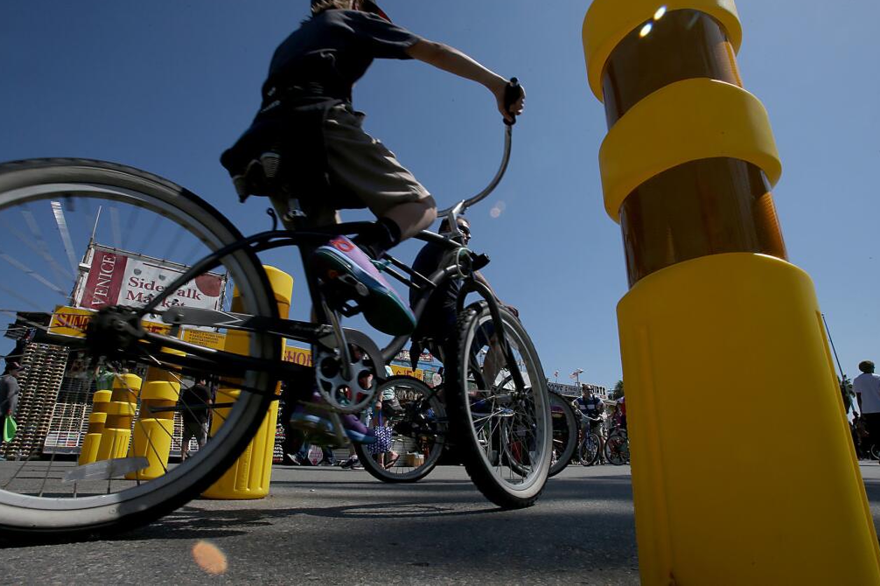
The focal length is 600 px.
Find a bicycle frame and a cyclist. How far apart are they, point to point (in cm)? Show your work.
Bicycle frame: pixel (294, 328), depth ≈ 152.0 cm
Cyclist: pixel (343, 143), depth ≈ 160.5 cm
Gap across the image ≈ 50.2 cm
Depth gap = 160.5 − 152.0 = 8.5 cm
Total distance = √(gap across the image² + depth gap²) = √(50.2² + 8.5²) = 50.9 cm
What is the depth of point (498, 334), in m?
2.317
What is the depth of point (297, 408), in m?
1.514
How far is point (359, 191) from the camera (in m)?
1.633
